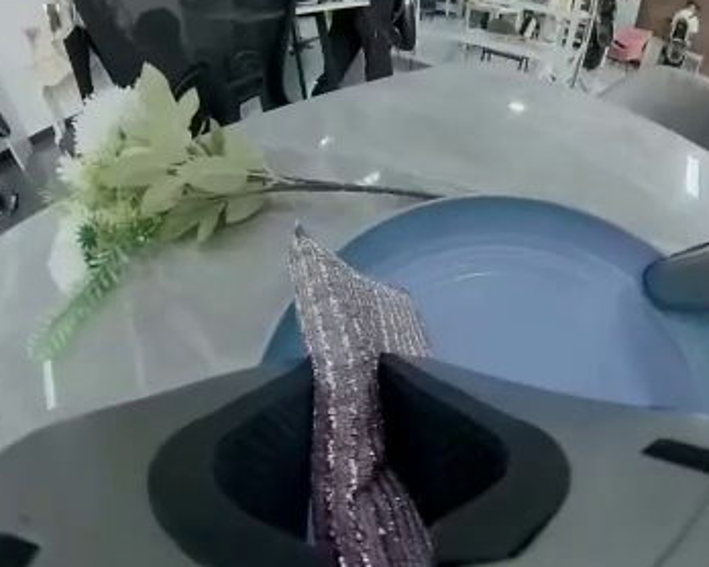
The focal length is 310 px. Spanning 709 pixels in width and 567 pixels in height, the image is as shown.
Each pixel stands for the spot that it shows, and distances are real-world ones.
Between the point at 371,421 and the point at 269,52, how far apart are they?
79.2cm

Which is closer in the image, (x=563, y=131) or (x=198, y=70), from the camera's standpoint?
(x=563, y=131)

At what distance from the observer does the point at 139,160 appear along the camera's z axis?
0.569ft

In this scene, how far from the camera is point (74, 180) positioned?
180 mm

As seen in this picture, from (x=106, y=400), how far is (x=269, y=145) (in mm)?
256

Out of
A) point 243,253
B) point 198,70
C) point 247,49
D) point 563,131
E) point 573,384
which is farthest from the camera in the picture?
point 247,49

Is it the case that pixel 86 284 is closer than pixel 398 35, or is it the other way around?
pixel 86 284

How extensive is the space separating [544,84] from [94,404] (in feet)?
2.120

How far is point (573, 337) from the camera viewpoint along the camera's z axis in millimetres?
155

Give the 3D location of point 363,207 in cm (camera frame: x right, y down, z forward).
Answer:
(0.7, -5.7, 22.7)

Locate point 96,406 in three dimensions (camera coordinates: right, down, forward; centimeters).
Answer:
(-13.9, 7.6, 14.3)

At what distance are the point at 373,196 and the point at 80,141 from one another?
0.231m

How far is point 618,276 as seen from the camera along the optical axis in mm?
160

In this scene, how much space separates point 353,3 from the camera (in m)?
1.062

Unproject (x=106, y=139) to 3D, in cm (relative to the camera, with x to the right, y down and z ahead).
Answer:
(-18.1, -9.3, 16.9)

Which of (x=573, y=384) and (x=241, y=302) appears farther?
(x=241, y=302)

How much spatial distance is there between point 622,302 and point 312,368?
182 millimetres

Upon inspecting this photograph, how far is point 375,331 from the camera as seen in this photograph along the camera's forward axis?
109mm

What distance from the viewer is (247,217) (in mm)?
217

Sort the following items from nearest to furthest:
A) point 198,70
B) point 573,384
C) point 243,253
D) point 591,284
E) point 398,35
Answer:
1. point 573,384
2. point 591,284
3. point 243,253
4. point 198,70
5. point 398,35

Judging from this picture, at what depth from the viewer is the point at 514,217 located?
177 mm

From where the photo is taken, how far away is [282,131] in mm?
302

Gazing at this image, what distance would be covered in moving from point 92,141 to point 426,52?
3.409m
